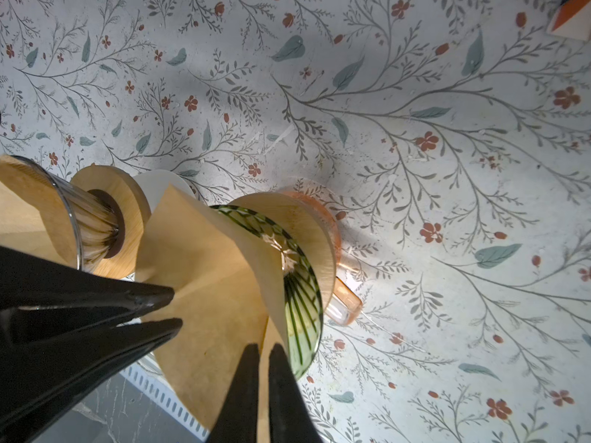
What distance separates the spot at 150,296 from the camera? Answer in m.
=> 0.106 m.
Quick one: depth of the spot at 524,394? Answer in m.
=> 0.250 m.
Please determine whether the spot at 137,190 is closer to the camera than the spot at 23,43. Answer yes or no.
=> Yes.
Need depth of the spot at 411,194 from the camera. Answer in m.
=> 0.241 m.
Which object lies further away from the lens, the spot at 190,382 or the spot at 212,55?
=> The spot at 212,55.
